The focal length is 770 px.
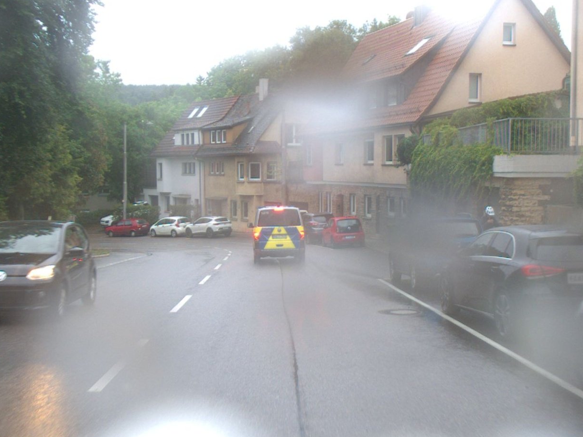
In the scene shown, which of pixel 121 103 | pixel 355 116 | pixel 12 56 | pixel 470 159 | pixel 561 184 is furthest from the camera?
pixel 121 103

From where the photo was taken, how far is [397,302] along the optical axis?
48.1ft

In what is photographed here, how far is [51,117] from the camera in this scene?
2069cm

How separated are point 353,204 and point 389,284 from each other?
28766 millimetres

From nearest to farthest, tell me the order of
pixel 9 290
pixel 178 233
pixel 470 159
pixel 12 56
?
1. pixel 9 290
2. pixel 12 56
3. pixel 470 159
4. pixel 178 233

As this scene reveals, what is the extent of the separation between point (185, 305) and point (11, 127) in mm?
8718

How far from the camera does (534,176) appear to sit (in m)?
21.3

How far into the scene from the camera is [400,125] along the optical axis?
38.0 m

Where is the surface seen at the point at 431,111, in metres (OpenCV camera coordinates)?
(6.68, -4.89, 37.27)

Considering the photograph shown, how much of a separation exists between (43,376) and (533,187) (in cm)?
1661

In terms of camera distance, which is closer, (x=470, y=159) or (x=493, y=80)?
(x=470, y=159)

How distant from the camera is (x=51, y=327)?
429 inches

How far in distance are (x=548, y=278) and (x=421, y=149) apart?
22826mm

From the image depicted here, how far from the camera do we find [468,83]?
3773cm

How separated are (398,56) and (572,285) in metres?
35.7

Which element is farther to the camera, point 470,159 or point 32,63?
point 470,159

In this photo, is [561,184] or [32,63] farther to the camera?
[561,184]

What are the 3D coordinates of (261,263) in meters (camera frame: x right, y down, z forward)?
(-1.06, 1.50, 26.90)

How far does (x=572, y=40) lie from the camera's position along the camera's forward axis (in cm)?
2942

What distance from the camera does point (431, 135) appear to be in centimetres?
3042

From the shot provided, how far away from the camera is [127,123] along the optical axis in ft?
248

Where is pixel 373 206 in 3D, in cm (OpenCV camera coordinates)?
(458, -64, 4364)

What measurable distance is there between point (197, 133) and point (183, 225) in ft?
29.4
